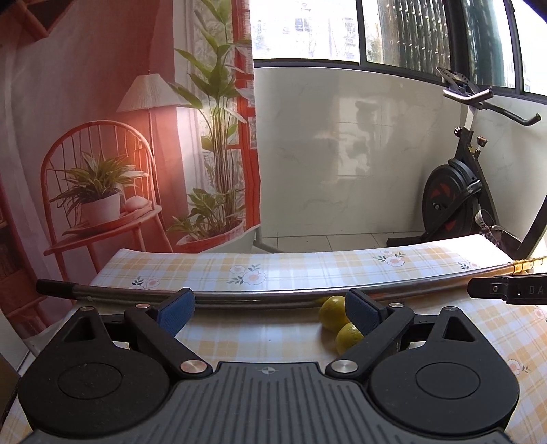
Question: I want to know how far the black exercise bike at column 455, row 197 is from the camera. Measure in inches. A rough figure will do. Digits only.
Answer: 40

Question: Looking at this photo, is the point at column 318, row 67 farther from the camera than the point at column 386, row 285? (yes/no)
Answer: Yes.

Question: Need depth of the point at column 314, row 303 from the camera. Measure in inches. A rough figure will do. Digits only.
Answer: 14

